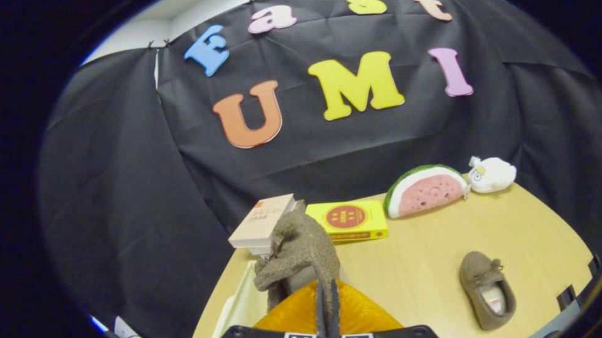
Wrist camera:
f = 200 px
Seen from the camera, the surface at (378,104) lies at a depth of 760 mm.
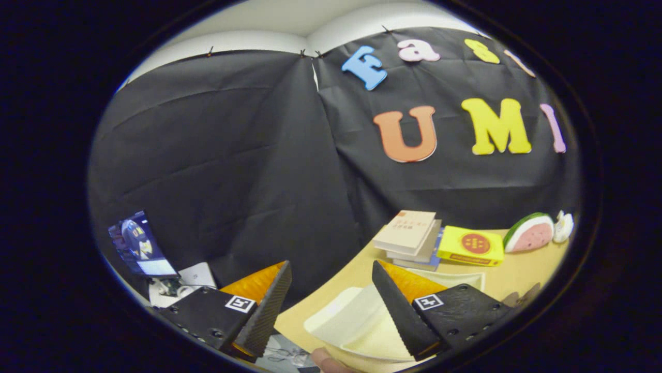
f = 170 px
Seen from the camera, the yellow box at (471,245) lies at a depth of 377 mm.
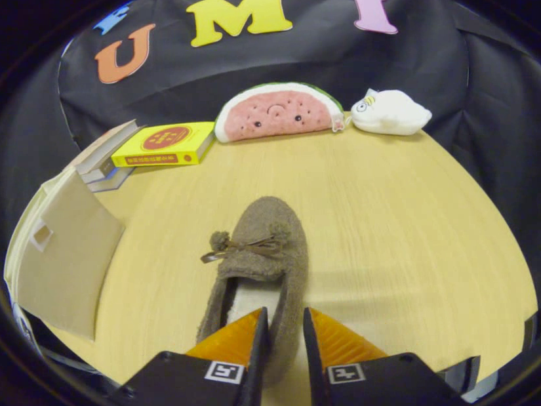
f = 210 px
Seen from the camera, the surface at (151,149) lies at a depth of 430 mm.
